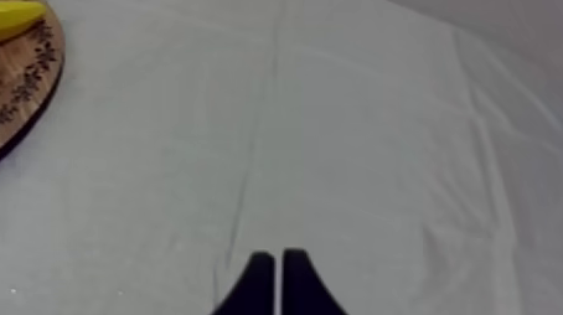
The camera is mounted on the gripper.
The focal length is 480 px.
What's the camera depth reading for the surface at [220, 263]? Roughly is fine. approx. 29 centimetres
What's the camera depth reading for the surface at [29, 211]? Roughly is fine. approx. 28 centimetres
What's the camera depth reading for the surface at [141, 11]? Roughly is fine. approx. 46 centimetres
What's the camera depth reading for the surface at [233, 16]? Roughly is fine. approx. 49 centimetres
What's the camera depth reading for the surface at [14, 118]? Roughly is fine. approx. 31 centimetres
What's the camera depth reading for the surface at [212, 287]? Roughly is fine. approx. 28 centimetres
How far is the surface at [27, 1] from where the picture was taken? Roughly is fine. approx. 39 centimetres
